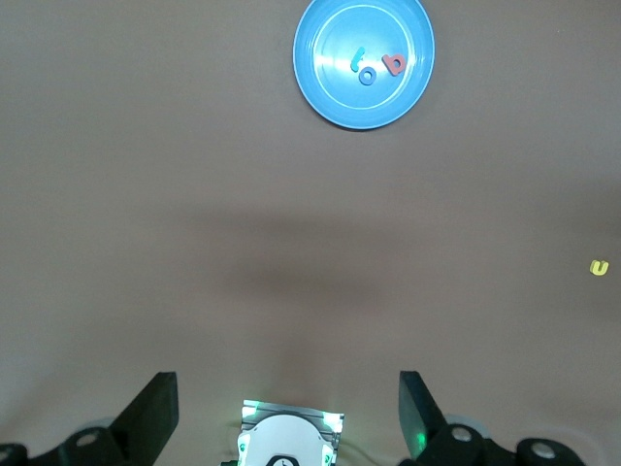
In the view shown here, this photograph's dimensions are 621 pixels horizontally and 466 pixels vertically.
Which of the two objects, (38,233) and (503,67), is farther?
(38,233)

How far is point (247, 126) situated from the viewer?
572 mm

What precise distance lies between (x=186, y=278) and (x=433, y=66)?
507 mm

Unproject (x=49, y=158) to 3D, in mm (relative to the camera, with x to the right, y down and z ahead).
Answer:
(-417, -124, 590)

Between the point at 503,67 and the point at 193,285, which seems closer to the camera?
the point at 503,67

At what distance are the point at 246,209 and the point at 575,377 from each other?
66.9 cm

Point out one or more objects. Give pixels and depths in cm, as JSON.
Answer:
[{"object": "blue plate", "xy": [324, 91], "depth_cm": 54.6}]

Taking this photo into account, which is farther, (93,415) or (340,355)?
(93,415)

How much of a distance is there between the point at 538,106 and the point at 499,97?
0.061 meters

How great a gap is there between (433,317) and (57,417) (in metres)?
0.744

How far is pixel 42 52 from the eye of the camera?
1.797 feet

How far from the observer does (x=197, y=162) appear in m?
0.588

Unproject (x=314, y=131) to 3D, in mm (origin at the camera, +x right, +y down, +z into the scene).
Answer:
(2, -161, 573)

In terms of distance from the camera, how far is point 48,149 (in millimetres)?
586

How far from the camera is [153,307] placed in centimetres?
65.9

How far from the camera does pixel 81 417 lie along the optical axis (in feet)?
2.386

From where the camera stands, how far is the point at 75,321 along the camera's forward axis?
0.670 m

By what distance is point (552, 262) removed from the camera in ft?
2.055
